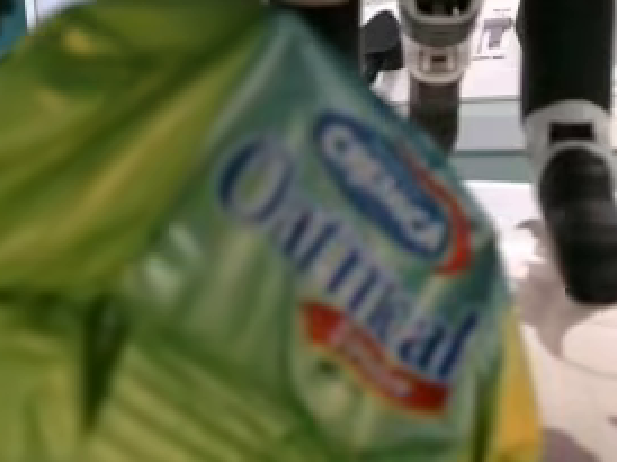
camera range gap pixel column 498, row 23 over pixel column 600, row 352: 14.3 inches
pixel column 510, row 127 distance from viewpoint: 18.6 inches
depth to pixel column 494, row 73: 18.9 inches
